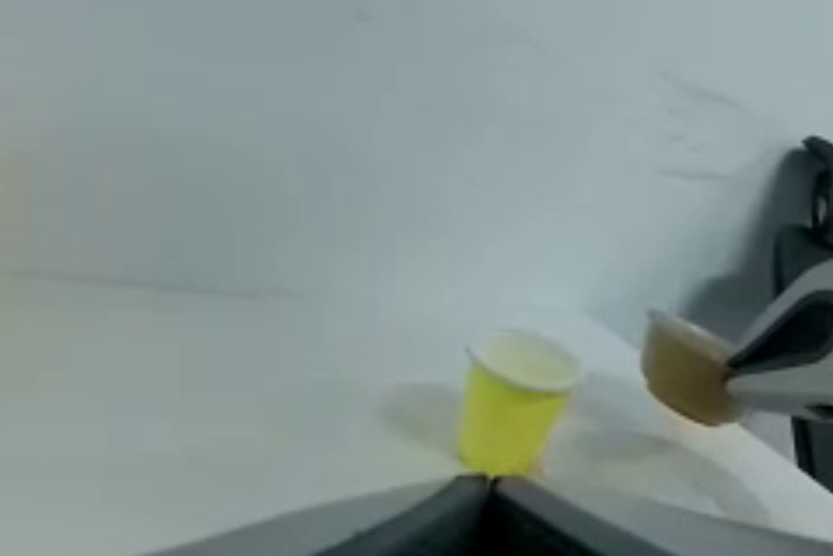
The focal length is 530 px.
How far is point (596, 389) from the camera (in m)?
0.448
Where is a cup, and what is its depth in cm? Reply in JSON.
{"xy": [523, 382], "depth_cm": 28.6}
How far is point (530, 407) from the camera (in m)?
0.289
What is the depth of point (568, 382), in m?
0.297
